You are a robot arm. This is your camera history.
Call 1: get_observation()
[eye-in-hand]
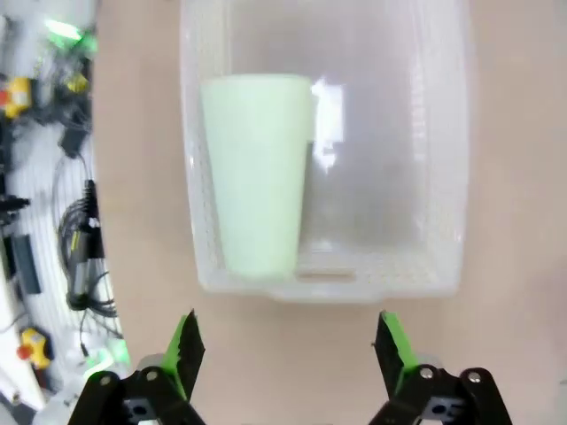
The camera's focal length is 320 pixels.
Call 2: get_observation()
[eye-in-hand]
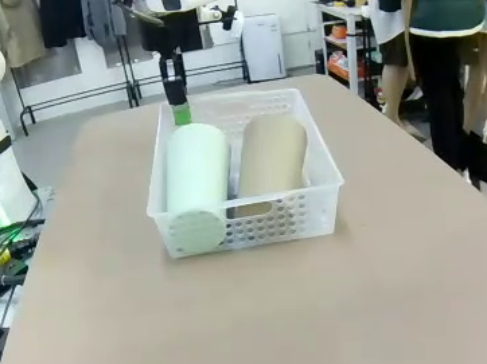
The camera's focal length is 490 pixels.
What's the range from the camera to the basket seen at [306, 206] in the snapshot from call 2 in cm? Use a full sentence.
The distance between the lens and the basket seen at [306, 206] in the snapshot from call 2 is 52.0 centimetres.
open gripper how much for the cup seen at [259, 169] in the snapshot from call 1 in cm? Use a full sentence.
To fit around the cup seen at [259, 169] in the snapshot from call 1, the fingers should spread 6.9 centimetres.
